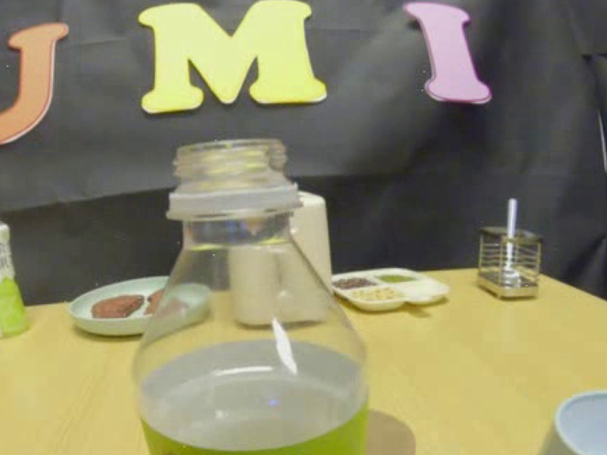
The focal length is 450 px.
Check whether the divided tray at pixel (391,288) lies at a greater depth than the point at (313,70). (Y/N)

N

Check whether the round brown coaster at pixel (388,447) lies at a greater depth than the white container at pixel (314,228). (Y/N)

N

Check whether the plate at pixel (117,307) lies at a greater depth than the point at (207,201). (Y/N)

Y

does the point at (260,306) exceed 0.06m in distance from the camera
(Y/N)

Y

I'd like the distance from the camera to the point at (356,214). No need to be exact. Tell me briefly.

The point at (356,214) appears at a camera distance of 82cm.

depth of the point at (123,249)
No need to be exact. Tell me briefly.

The distance from the camera to the point at (123,249) is 73cm.

